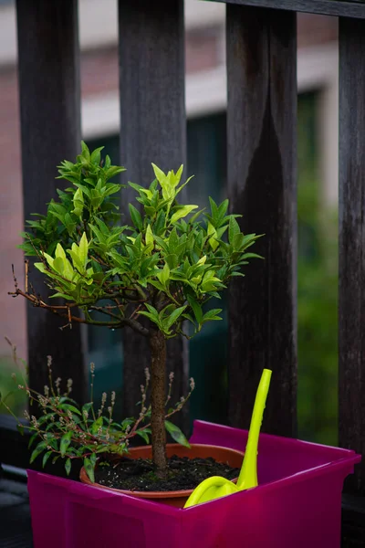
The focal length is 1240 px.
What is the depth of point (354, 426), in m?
1.820
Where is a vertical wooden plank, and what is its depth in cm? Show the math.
Pixel: (264, 209)
Opposite edges: (256, 8), (271, 432)
Size in pixels = sqrt((271 - 256)^2 + (432 - 8)^2) = 424 px
Actual size: about 63.3 cm
Depth = focal length * actual size / size in pixels = 1240 * 63.3 / 424 = 185.1 cm
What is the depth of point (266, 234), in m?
1.851
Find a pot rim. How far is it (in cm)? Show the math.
Pixel: (158, 494)
Opposite edges: (81, 481), (244, 454)
Size in pixels = sqrt((244 - 81)^2 + (481 - 454)^2) = 165 px
Actual size: about 21.7 cm
Depth = focal length * actual size / size in pixels = 1240 * 21.7 / 165 = 163.1 cm
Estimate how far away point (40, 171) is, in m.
2.066
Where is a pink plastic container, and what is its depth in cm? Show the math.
Pixel: (214, 522)
Opposite edges: (34, 522), (340, 490)
Size in pixels = sqrt((340 - 34)^2 + (522 - 490)^2) = 308 px
Actual size: about 39.5 cm
Depth = focal length * actual size / size in pixels = 1240 * 39.5 / 308 = 159.0 cm
